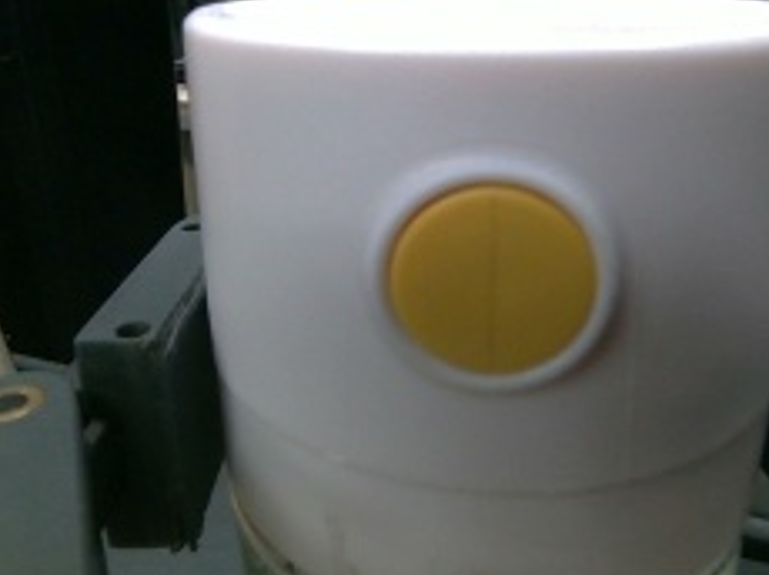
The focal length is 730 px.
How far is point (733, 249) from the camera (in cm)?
6.1
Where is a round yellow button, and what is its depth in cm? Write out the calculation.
Position in the image: (493, 285)
Edges: (386, 279), (596, 279)
Apparent span = 596 - 386 = 210 px
Actual span ≈ 1.7 cm
Depth = focal length * actual span / apparent span = 730 * 1.7 / 210 = 5.9 cm
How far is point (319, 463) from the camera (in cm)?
6.8
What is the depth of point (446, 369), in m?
0.060
